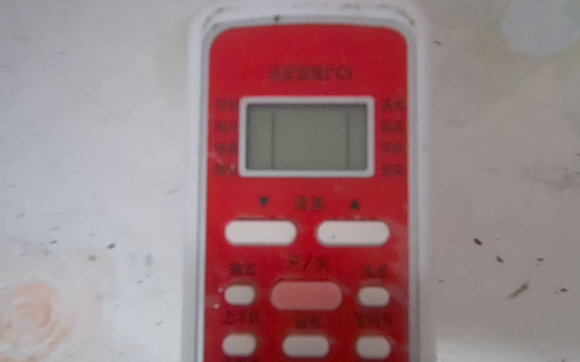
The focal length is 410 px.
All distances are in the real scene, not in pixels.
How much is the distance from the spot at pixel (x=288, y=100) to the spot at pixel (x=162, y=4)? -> ~6.9 in
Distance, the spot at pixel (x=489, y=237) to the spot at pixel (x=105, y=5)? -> ~8.9 in
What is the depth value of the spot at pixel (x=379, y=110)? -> ~3.4 in
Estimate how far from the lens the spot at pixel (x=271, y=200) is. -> ~3.4 in
